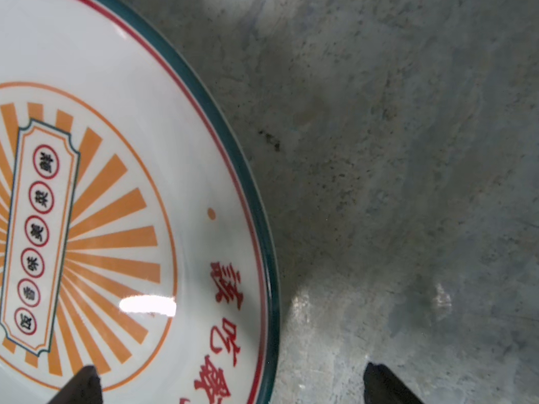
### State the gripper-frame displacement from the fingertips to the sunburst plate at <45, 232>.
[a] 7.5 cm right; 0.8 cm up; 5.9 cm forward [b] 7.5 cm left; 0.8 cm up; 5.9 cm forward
b

